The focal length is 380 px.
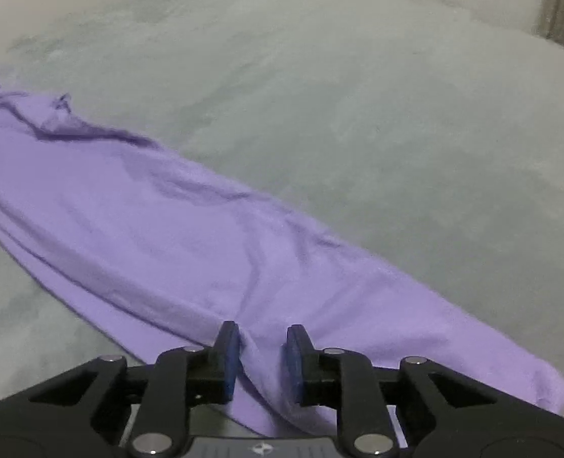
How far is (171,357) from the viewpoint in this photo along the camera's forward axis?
0.09 meters

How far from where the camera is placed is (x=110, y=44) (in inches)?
18.93

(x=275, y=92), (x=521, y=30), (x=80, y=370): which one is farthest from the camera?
(x=521, y=30)

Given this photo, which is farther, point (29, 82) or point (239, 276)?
point (29, 82)

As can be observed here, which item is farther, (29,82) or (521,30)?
(521,30)

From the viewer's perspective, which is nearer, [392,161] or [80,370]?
[80,370]

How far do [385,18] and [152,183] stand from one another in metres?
0.66

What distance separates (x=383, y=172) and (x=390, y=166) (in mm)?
13

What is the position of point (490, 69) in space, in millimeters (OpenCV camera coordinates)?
(354, -272, 526)

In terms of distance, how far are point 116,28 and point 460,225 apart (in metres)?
0.61

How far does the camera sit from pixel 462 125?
35.6 cm

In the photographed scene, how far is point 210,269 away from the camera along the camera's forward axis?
196 mm

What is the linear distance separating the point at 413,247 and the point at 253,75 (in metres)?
0.28

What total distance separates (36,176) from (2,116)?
6.23 inches

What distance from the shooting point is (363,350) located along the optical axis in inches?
6.15

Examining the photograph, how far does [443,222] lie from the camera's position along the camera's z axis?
0.25 meters

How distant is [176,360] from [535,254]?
258 millimetres

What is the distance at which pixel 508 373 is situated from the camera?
15.8cm

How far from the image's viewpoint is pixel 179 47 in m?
0.46

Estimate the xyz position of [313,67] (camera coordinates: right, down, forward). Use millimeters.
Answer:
(39, -193, 424)

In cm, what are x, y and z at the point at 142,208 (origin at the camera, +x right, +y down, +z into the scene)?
(-8.9, -1.4, 22.9)

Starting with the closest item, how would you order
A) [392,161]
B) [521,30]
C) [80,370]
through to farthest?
1. [80,370]
2. [392,161]
3. [521,30]

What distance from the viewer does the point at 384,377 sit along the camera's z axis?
0.305ft
